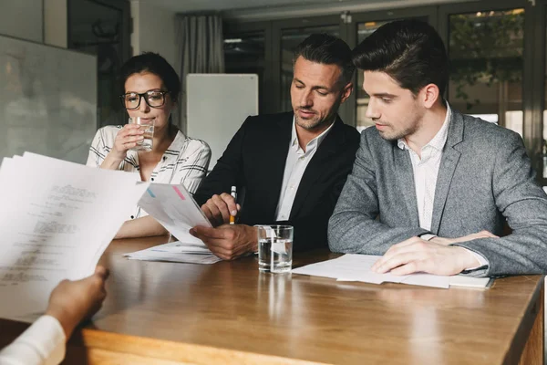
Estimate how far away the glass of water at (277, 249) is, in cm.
121.1
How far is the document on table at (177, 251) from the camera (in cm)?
141.7
